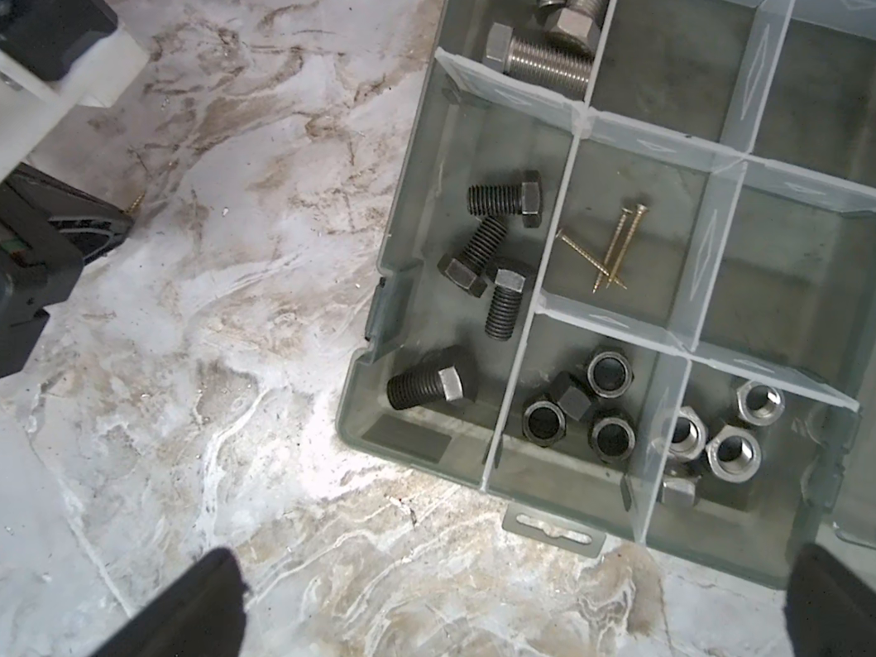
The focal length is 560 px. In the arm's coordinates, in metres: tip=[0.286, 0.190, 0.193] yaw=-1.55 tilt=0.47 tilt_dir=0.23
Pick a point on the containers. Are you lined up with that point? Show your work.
Containers: pixel (827, 119)
Where the gripper would land: (549, 367)
Offset right in the image ≈ 0.128 m
Offset up in the image ≈ 0.108 m
Image right, in the arm's axes = (cos(yaw), sin(yaw)) = (cos(-1.55), sin(-1.55)) = (0.021, -1.000)
Image up, in the arm's axes = (-sin(yaw), cos(yaw)) = (1.000, 0.021)
Move = offset right · image right + offset up · image up = 0.128 · (0.021, -1.000) + 0.108 · (1.000, 0.021) = (0.111, -0.126) m
Target = tip + move = (0.286, 0.190) + (0.111, -0.126) = (0.397, 0.064) m
Distance to move = √(0.111² + (-0.126)²) = 0.168 m
Lined up (within 0.02 m)? 0.168 ≥ 0.02, so no
